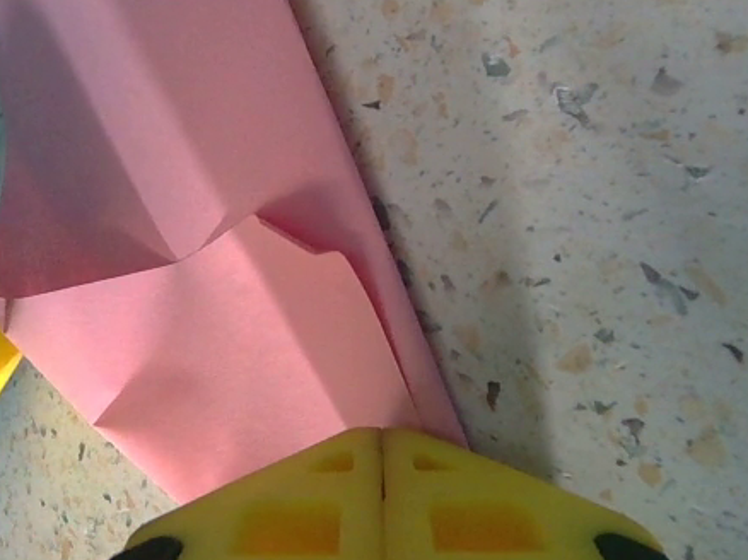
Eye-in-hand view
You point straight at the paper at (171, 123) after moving 40 mm left and 33 mm up.
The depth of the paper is 125 mm.
